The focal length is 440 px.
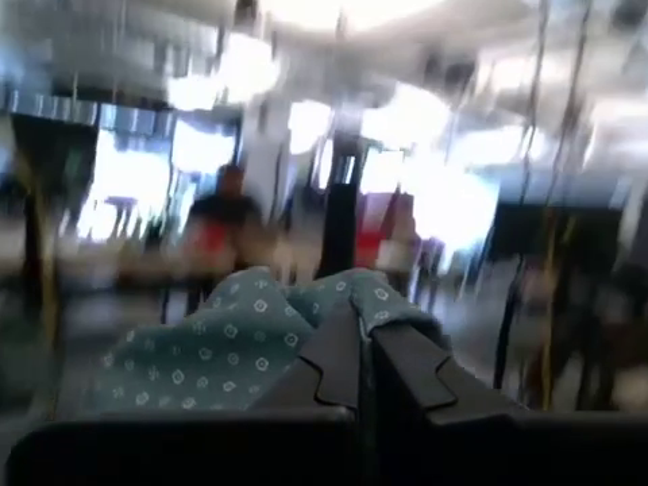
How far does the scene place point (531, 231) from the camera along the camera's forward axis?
248.3 cm

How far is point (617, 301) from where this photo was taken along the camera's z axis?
2408mm

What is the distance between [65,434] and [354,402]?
0.120ft

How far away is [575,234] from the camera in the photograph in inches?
96.19

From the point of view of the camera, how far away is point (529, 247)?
2481 mm

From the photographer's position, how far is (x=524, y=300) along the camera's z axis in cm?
250.8

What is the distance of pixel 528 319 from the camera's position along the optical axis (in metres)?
2.51

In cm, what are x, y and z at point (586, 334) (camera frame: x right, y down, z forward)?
(144.3, 50.1, 241.0)

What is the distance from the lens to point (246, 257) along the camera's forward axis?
2.39m

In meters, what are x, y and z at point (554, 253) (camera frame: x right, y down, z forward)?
(1.281, 0.057, 2.447)

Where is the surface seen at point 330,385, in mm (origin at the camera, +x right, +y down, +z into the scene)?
(1, 21, 65)

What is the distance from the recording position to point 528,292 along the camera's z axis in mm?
2493

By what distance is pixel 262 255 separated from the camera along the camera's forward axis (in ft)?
7.96

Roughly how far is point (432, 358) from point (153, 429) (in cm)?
5.1

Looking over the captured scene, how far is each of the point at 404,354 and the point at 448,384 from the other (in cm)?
1.2

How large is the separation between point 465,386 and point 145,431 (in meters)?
0.05

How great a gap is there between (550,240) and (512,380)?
0.82 m

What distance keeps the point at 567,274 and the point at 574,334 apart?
329 mm
